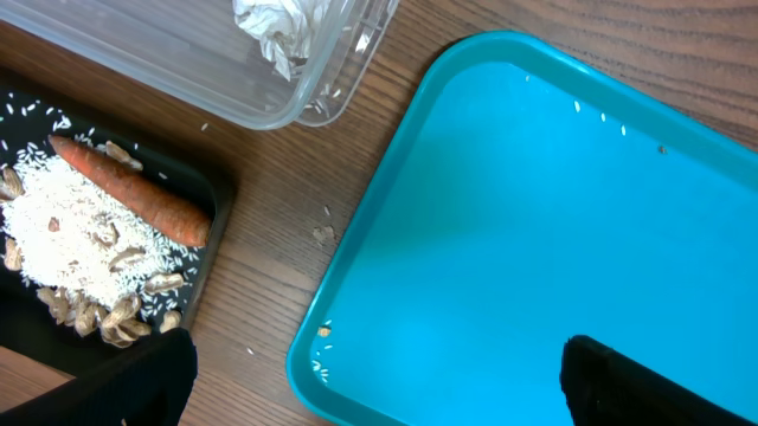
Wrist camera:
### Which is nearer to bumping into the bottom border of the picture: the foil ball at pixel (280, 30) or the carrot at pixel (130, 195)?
the carrot

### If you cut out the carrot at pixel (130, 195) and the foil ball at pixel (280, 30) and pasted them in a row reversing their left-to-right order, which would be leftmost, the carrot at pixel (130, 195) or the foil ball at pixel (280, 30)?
the foil ball

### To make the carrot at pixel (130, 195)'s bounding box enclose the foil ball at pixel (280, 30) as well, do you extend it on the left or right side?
right

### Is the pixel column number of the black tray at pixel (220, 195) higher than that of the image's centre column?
no

